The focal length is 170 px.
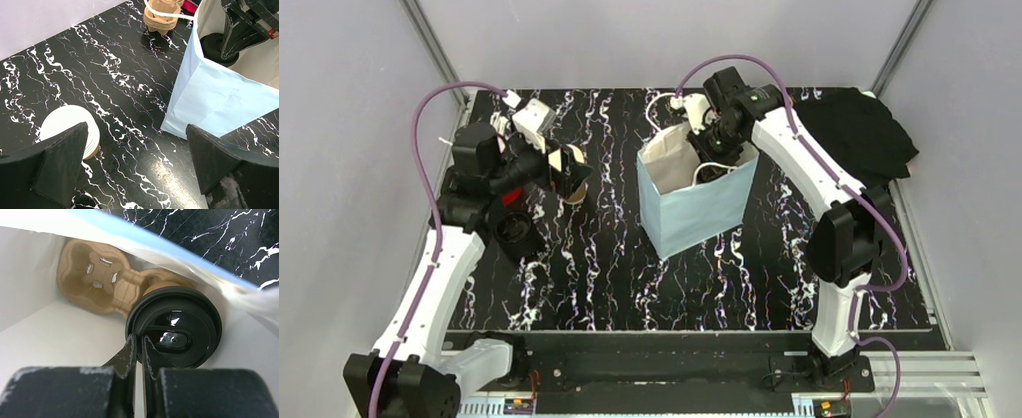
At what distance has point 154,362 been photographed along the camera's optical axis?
0.278 ft

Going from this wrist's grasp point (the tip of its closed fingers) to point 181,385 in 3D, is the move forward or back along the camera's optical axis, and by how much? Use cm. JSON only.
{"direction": "back", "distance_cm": 11.7}

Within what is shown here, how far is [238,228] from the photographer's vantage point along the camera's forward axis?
0.246 metres

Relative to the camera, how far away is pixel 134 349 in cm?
10.6

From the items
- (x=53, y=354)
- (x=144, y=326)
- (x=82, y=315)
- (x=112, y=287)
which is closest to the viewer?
(x=144, y=326)

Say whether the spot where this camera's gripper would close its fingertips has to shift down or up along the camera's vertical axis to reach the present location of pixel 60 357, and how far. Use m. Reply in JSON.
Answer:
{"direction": "down", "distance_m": 0.027}

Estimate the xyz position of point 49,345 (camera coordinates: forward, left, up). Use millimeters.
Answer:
(191, 104, -34)

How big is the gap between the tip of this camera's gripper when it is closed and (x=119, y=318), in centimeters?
14.8

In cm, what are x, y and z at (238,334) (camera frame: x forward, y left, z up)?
(13.6, -7.8, -1.6)

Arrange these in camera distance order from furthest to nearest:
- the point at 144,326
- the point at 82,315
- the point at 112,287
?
the point at 112,287 > the point at 82,315 > the point at 144,326

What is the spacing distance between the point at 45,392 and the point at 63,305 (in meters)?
0.258

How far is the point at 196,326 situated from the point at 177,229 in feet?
0.582

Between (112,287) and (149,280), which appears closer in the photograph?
(149,280)

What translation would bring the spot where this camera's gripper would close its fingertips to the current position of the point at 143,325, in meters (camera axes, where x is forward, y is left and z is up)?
(-0.006, -0.003, 0.011)

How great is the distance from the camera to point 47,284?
236mm

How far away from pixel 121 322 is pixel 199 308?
6.51 inches

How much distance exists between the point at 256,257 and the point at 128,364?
0.278 meters

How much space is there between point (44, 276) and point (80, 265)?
6.2 centimetres

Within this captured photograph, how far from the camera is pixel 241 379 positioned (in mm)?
32

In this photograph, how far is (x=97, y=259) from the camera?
28.0 cm

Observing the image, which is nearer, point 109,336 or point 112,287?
point 109,336

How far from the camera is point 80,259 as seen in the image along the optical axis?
26.2cm

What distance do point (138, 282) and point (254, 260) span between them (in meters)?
0.183

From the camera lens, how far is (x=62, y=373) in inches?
1.32

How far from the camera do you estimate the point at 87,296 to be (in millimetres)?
276

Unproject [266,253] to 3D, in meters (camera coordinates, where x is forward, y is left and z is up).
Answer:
(0.255, -0.190, 0.094)
